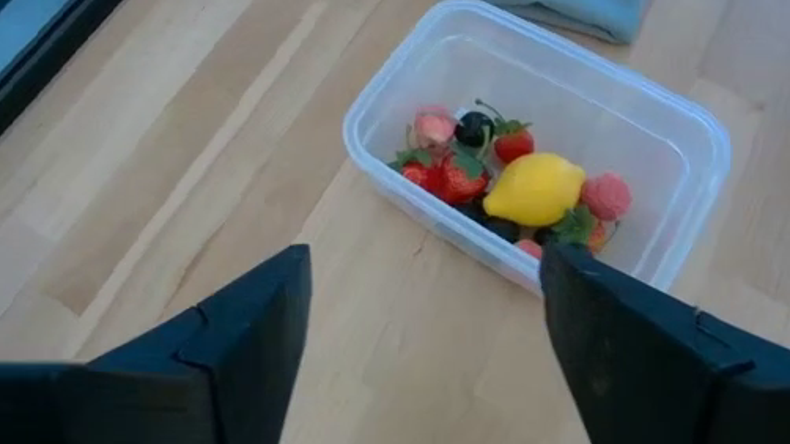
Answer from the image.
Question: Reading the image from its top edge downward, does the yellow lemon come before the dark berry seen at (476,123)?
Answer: no

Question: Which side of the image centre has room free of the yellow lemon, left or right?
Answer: left

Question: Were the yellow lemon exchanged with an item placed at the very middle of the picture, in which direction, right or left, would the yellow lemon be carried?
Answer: left

